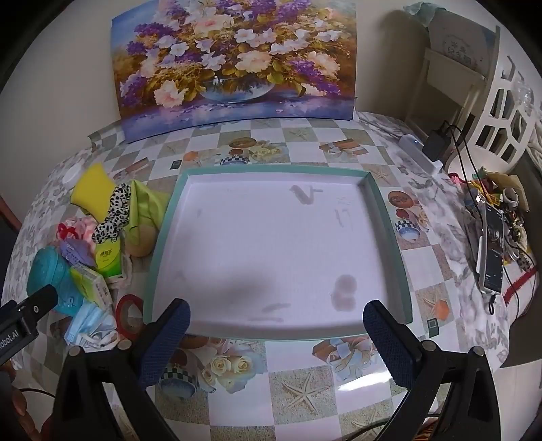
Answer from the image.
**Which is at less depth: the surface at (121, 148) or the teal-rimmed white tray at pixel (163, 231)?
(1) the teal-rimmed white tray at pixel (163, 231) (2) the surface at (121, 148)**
1

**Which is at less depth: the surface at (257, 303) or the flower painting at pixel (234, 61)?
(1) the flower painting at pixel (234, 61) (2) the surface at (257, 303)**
2

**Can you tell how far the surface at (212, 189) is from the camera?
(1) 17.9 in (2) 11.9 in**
2

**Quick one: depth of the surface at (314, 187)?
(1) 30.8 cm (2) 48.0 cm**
1

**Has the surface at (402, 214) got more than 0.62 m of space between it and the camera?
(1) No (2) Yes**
1

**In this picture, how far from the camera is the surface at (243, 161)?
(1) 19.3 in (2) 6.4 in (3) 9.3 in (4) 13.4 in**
4

